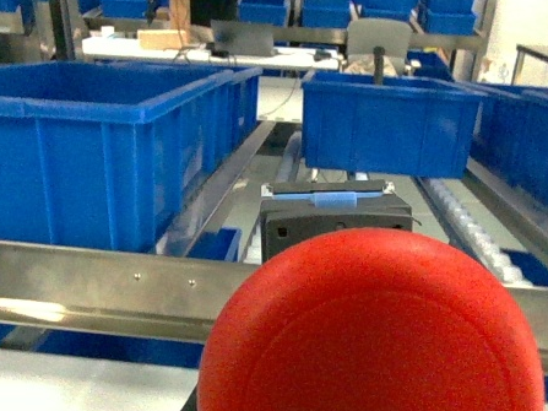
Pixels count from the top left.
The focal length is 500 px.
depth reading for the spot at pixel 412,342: 6.5 centimeters
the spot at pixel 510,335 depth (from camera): 6.6 centimeters
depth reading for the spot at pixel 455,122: 90.8 centimeters
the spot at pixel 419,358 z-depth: 6.5 centimeters
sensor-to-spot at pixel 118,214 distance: 51.2 centimeters
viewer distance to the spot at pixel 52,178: 49.7 centimeters
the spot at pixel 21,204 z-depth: 51.3 centimeters
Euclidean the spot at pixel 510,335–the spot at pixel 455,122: 91.3 centimeters
